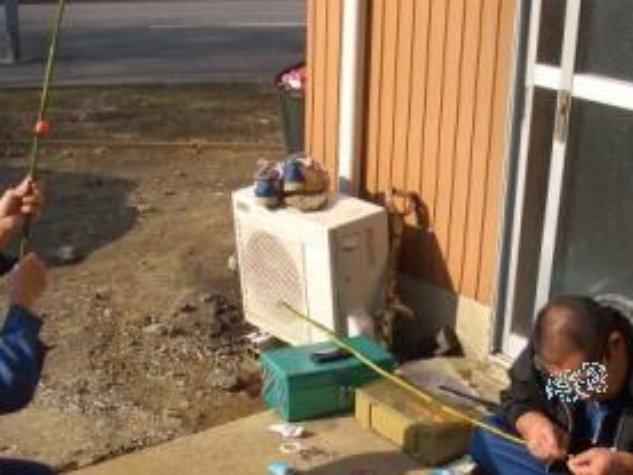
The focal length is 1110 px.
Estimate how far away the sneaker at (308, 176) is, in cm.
511.3
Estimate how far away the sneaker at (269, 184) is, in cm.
508.6
